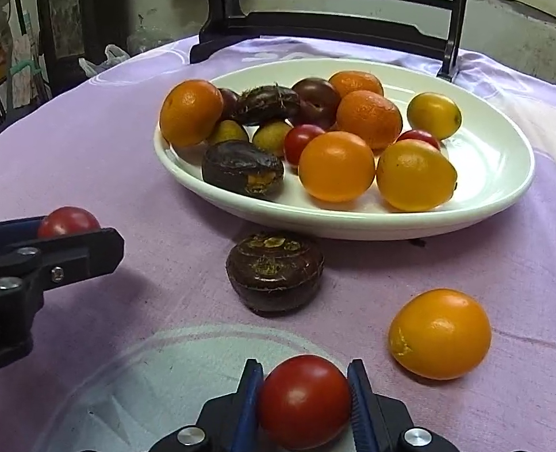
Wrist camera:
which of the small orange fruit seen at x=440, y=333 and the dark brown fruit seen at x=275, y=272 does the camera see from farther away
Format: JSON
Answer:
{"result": "dark brown fruit"}
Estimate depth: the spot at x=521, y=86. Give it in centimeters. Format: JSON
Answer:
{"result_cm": 36.1}
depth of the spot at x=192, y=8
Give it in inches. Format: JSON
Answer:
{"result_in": 46.3}
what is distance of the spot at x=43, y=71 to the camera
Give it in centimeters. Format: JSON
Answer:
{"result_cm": 140.0}
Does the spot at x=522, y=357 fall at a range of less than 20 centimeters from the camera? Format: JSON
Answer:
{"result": true}
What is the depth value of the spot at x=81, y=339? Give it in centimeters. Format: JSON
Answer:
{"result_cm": 14.3}
